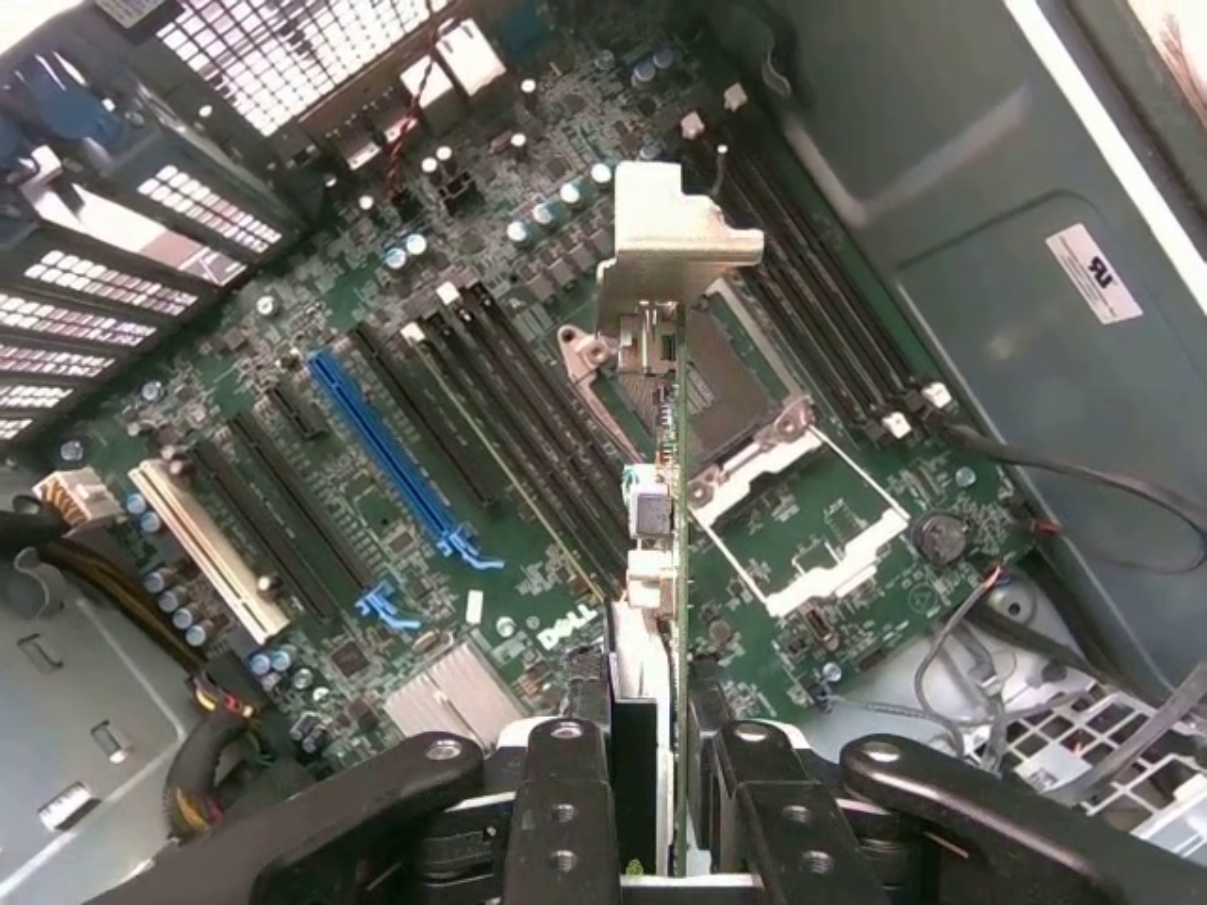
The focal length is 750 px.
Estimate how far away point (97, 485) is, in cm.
29.9
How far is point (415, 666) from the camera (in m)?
0.31
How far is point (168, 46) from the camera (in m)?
0.20
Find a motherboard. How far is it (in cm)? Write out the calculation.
Position in the image: (383, 453)
Endpoints: (246, 664), (855, 249)
Apparent size = sqrt((855 - 246)^2 + (664 - 249)^2) = 737 px
Physical size ≈ 30.6 cm
Distance from the camera = focal length * physical size / apparent size = 750 * 30.6 / 737 = 31.1 cm
